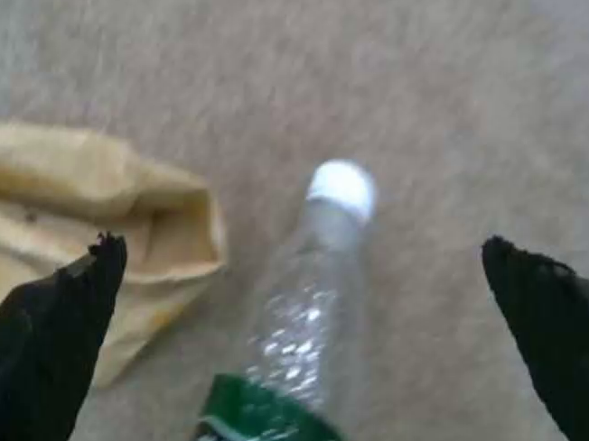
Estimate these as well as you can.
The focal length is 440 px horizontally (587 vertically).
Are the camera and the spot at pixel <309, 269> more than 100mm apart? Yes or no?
Yes

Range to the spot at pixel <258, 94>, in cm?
27.1cm, roughly.

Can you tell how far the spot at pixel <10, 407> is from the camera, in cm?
Close to 7.0cm.

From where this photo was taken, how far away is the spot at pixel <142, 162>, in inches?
7.1in from the camera.

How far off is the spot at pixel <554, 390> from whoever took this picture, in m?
Somewhere near 0.099m.

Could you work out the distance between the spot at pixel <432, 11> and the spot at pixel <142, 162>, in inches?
Just about 8.6in.

